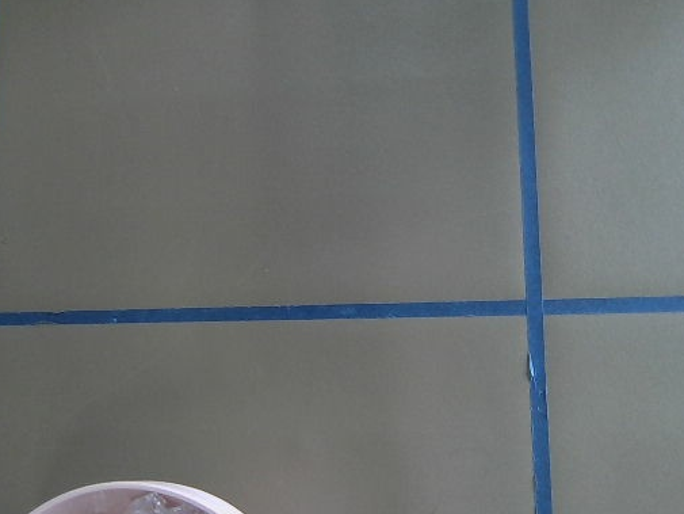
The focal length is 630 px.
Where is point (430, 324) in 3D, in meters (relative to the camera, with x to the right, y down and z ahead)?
(0.058, 0.045, 0.419)

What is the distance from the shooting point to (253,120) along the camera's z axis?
0.45 metres

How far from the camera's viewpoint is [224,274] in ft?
1.45

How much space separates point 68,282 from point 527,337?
327 mm

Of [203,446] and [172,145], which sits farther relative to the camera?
[172,145]

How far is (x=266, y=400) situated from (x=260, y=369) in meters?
0.02

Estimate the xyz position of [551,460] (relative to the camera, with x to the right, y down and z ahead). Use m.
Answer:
(0.133, 0.129, 0.399)

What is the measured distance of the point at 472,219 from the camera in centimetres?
42.5

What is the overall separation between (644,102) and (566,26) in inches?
2.85

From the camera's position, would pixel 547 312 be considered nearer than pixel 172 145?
Yes

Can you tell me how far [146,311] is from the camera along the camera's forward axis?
0.44m

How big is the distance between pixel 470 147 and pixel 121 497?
320mm

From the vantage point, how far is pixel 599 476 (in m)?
0.40

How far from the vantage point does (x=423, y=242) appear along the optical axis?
427 millimetres

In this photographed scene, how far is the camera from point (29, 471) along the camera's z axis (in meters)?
0.44

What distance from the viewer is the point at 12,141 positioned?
47.4 cm

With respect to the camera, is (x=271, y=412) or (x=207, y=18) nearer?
(x=271, y=412)

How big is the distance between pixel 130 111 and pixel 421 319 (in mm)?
263

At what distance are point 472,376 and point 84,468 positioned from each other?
278mm

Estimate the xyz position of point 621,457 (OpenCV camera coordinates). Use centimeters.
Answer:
(17.4, 12.5, 39.5)

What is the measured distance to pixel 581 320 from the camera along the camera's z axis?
40.8 centimetres
